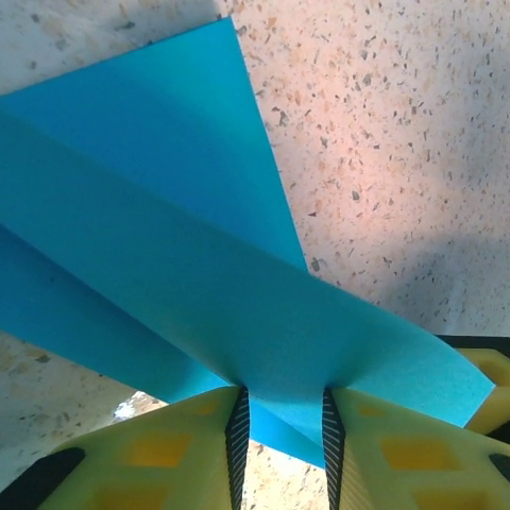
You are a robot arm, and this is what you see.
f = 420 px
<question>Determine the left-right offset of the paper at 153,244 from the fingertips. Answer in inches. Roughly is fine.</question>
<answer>I need to move sideways to line up with the paper at 153,244, and the move is 1 in left.</answer>
